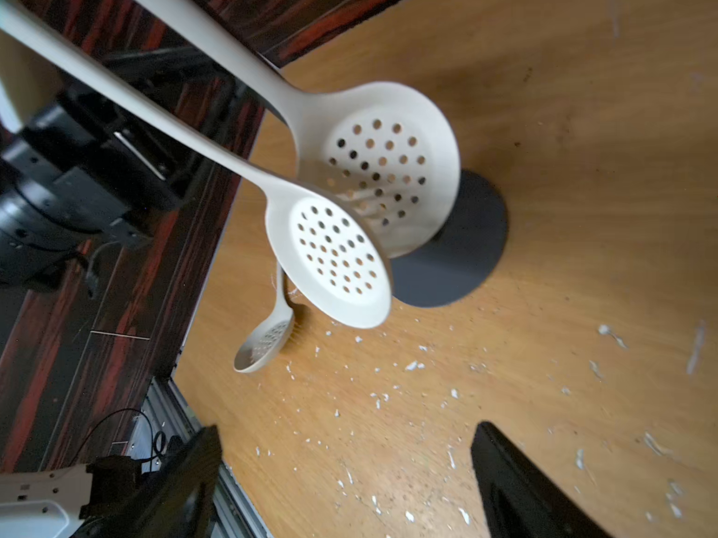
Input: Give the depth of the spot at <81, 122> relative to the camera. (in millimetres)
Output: approximately 128 mm
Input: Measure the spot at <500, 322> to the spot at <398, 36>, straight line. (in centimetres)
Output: approximately 41.2 cm
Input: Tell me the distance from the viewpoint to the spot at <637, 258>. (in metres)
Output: approximately 0.224 m
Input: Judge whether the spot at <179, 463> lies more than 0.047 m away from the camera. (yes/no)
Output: yes
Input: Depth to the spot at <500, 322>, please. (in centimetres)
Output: approximately 26.7 cm
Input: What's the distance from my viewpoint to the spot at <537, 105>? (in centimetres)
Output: approximately 29.6 cm
